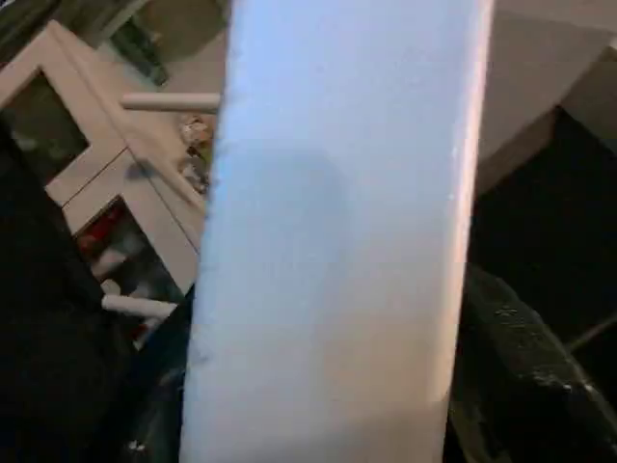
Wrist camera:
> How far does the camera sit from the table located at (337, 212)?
6.4 centimetres
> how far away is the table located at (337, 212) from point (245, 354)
2.9 centimetres
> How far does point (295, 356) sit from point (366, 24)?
5.9 centimetres
